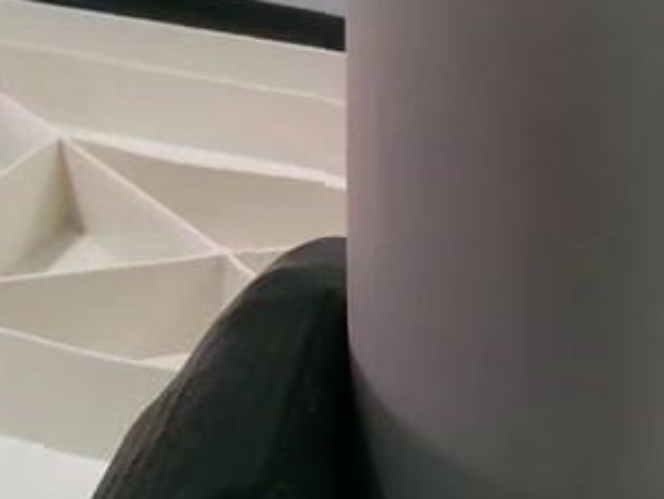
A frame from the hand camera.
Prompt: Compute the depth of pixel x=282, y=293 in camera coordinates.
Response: Depth: 7.2 centimeters.

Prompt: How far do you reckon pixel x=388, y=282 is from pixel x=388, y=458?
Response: approx 1.5 centimeters

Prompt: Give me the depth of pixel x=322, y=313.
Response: Maybe 7.0 centimeters.

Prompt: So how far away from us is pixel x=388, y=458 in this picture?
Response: Around 6.8 centimeters.

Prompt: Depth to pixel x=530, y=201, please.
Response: Roughly 5.2 centimeters from the viewpoint.

